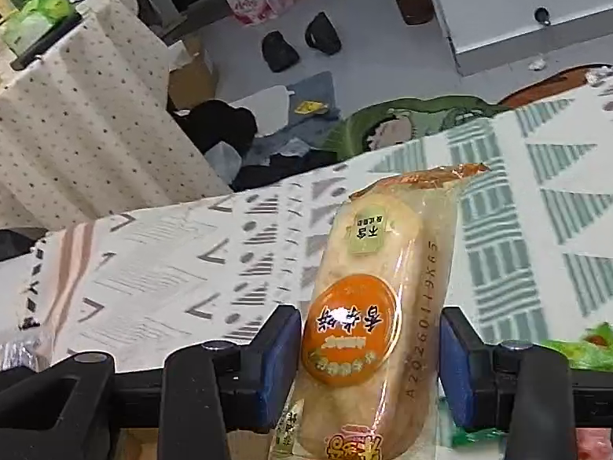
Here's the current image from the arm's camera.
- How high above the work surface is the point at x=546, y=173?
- Its height is 0.0 centimetres.
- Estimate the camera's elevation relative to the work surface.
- It's 40.1 centimetres up.
